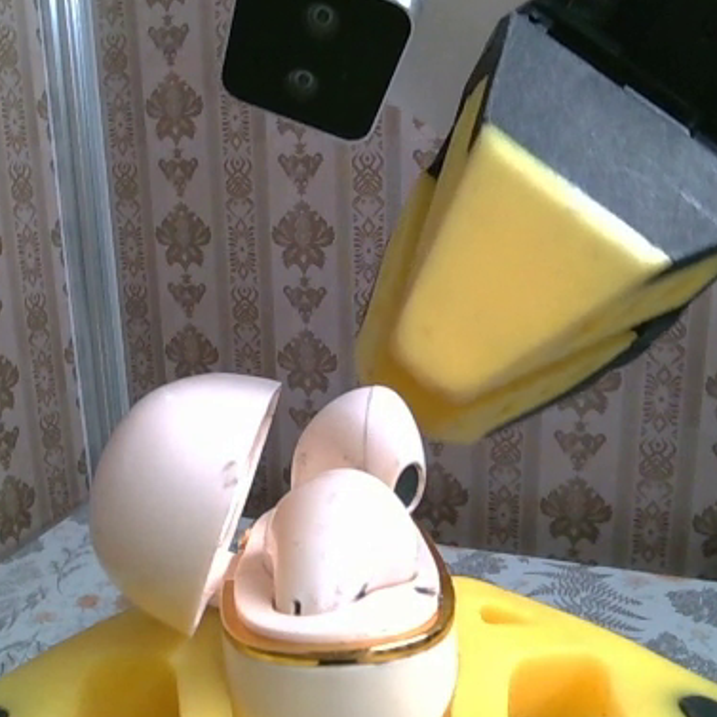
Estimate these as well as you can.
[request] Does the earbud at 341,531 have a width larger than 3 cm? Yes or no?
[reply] no
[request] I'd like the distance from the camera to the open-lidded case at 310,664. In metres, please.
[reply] roughly 0.058 m
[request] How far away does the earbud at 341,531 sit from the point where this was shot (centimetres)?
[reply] roughly 6.6 cm
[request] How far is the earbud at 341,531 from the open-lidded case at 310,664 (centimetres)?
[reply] roughly 1.2 cm
